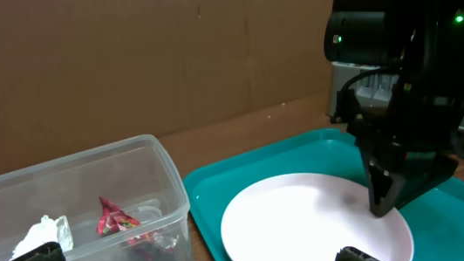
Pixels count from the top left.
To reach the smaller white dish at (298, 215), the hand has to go right.
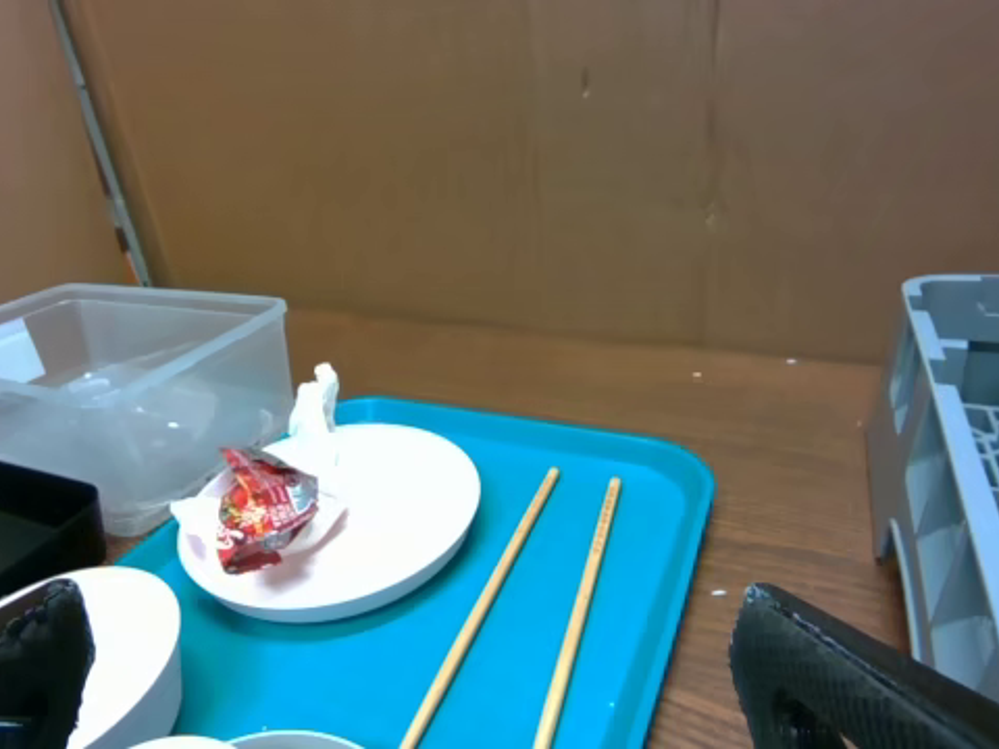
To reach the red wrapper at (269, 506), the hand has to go left.
